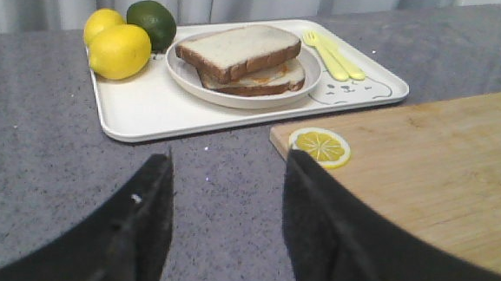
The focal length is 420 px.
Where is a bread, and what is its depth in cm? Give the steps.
Position in the image: (228, 55)
Opposite edges: (192, 64), (299, 39)
Apparent span = sqrt((299 - 192)^2 + (64 - 39)^2) = 110 px
Real span: about 13.7 cm
Depth = focal length * real span / apparent span = 420 * 13.7 / 110 = 52.3 cm
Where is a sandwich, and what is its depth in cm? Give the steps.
Position in the image: (249, 60)
Opposite edges: (195, 67), (296, 55)
Apparent span = sqrt((296 - 195)^2 + (67 - 55)^2) = 102 px
Real span: about 12.3 cm
Depth = focal length * real span / apparent span = 420 * 12.3 / 102 = 50.6 cm
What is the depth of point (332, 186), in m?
0.094
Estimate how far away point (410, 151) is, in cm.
41.6
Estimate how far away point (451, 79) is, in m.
0.594
